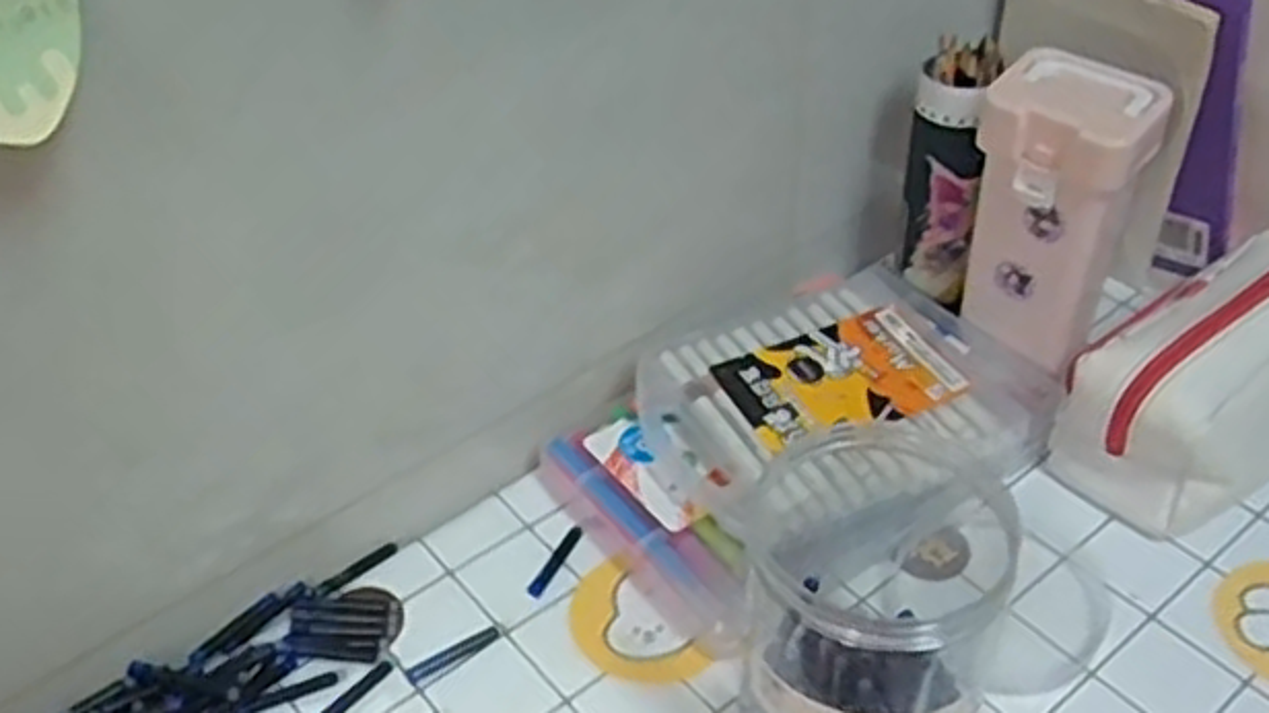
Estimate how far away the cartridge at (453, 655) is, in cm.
56.4
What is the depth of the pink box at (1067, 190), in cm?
65.5
